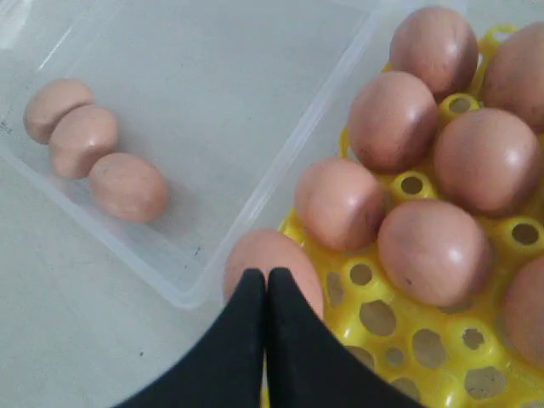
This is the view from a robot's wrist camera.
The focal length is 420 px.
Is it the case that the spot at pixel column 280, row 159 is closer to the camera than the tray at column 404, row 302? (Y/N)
N
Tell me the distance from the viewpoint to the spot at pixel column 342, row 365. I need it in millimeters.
74 millimeters
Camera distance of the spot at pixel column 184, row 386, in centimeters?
6.6 centimeters
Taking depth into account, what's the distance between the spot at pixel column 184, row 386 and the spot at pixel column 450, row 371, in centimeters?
13.5 centimeters
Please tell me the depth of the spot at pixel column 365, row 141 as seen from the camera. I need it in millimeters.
206 millimeters
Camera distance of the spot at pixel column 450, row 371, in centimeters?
16.5 centimeters
